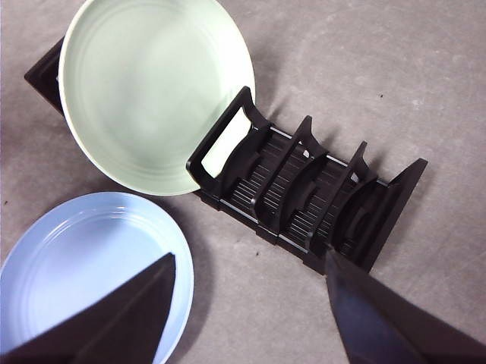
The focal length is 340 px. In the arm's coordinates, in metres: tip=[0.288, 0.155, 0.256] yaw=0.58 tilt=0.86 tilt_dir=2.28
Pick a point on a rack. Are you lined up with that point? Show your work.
Rack: pixel (304, 197)
Where the gripper would land, going straight down: (282, 323)
Offset right in the picture ~ 0.029 m
Offset up in the picture ~ 0.119 m
Picture right, in the arm's axes = (cos(yaw), sin(yaw)) = (cos(0.58), sin(0.58)) = (0.836, 0.548)
Picture up, in the arm's axes = (-sin(yaw), cos(yaw)) = (-0.548, 0.836)
Move = offset right * picture right + offset up * picture up = 0.029 * (0.836, 0.548) + 0.119 * (-0.548, 0.836) = (-0.041, 0.115) m
New position = tip + move = (0.288, 0.155) + (-0.041, 0.115) = (0.247, 0.270) m
Distance to move = sqrt((-0.041)**2 + 0.115**2) = 0.122 m
Lined up (within 0.02 m)? 0.122 >= 0.02, so no
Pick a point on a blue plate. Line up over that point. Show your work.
Blue plate: pixel (77, 265)
Where the gripper would land, going straight down: (282, 323)
Offset right in the picture ~ -0.211 m
Offset up in the picture ~ 0.056 m
Picture right, in the arm's axes = (cos(yaw), sin(yaw)) = (cos(0.58), sin(0.58)) = (0.836, 0.548)
Picture up, in the arm's axes = (-sin(yaw), cos(yaw)) = (-0.548, 0.836)
Move = offset right * picture right + offset up * picture up = -0.211 * (0.836, 0.548) + 0.056 * (-0.548, 0.836) = (-0.207, -0.069) m
New position = tip + move = (0.288, 0.155) + (-0.207, -0.069) = (0.081, 0.086) m
Distance to move = sqrt((-0.207)**2 + (-0.069)**2) = 0.218 m
Already lined up (within 0.02 m)? 0.218 >= 0.02, so no
